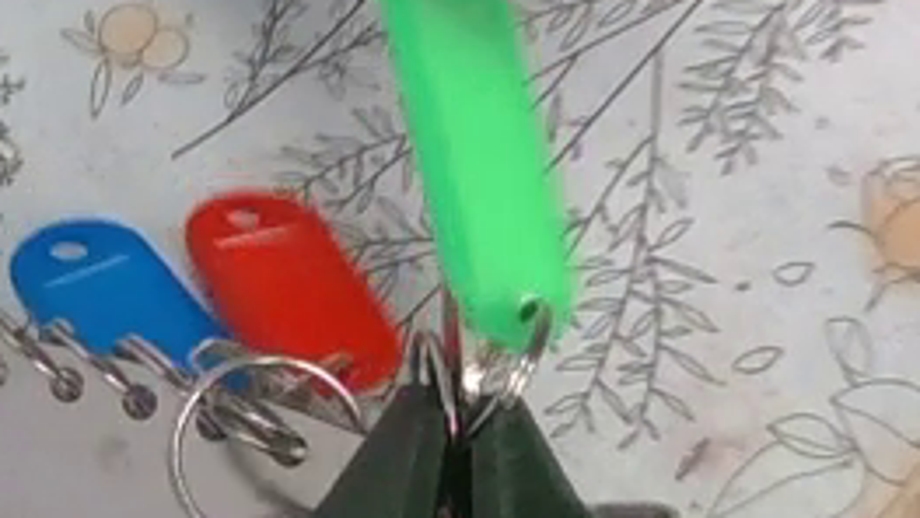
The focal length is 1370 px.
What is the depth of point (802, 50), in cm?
22.9
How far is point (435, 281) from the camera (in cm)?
21.5
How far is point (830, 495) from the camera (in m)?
0.204
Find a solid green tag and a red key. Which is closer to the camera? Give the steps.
Solid green tag: at (453, 26), depth ≈ 14.2 cm
Red key: at (274, 264), depth ≈ 20.4 cm
Depths: 14.2 < 20.4
Closer to the camera: solid green tag
